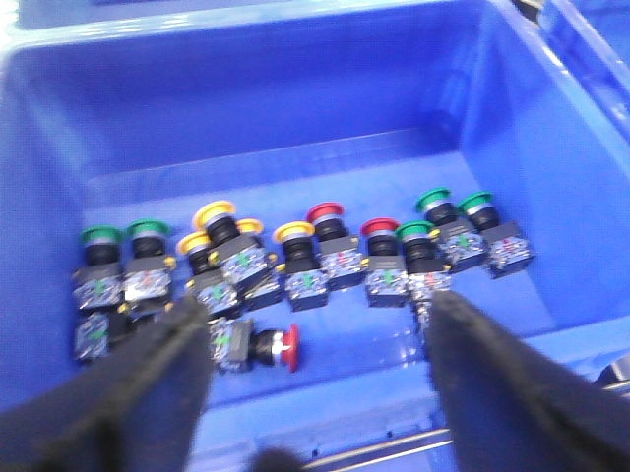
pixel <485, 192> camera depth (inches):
18.1
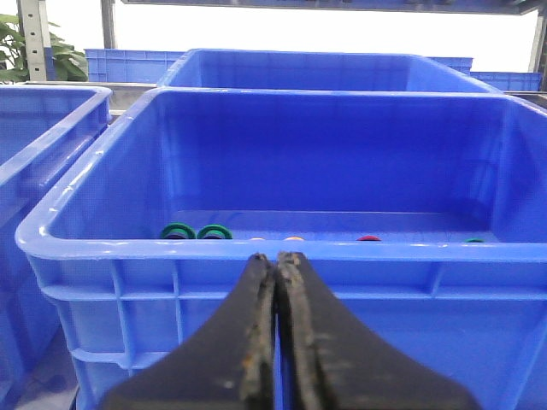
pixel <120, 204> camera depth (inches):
13.3
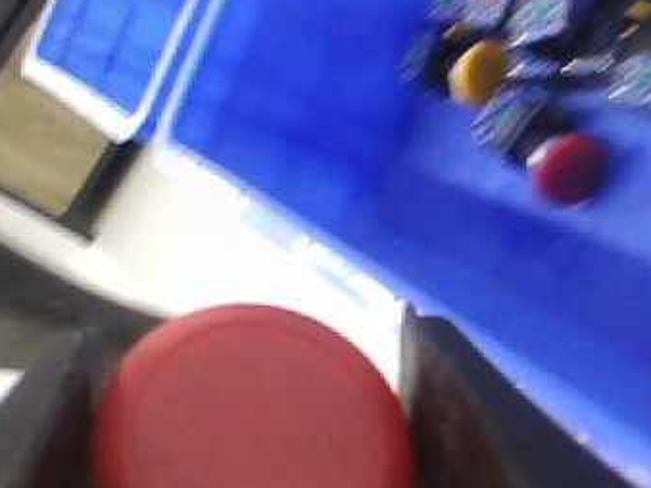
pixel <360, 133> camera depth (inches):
24.3
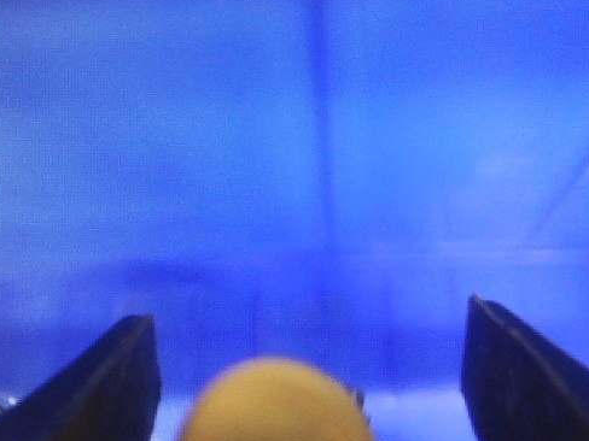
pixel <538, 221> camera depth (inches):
7.1
